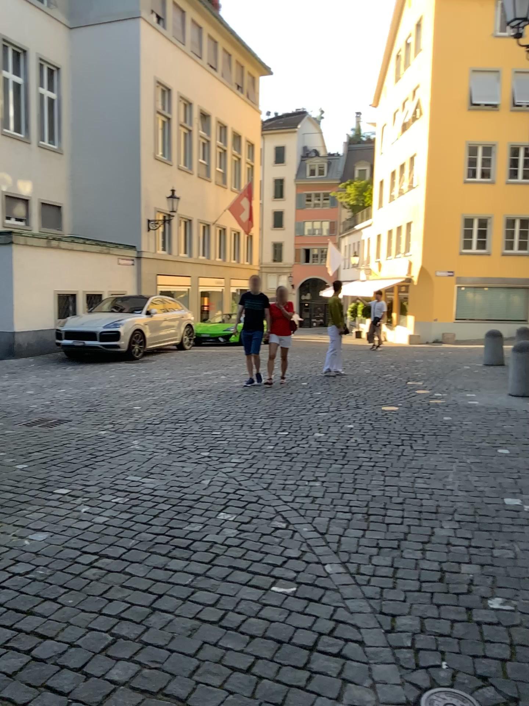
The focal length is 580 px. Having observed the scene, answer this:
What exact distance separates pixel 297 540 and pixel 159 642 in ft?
3.69

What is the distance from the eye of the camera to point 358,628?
229 cm

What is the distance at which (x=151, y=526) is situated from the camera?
3.25 metres

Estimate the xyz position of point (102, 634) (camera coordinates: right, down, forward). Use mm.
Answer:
(-604, 1080, 2186)

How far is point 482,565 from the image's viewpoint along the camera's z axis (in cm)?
279

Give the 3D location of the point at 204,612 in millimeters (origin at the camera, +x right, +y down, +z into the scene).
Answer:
(-240, 1077, 2361)

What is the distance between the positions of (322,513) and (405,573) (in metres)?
0.85

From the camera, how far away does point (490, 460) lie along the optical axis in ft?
14.6

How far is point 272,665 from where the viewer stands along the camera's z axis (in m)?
2.06

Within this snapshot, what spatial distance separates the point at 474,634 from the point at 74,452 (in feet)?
11.5

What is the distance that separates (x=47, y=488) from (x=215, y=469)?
1.20 m

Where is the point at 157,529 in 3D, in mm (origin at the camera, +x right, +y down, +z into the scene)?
(-585, 1013, 3215)

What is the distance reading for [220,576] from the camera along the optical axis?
268 cm

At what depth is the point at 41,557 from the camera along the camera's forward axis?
2830mm

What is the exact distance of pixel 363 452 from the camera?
4793 millimetres

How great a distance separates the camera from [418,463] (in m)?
4.45
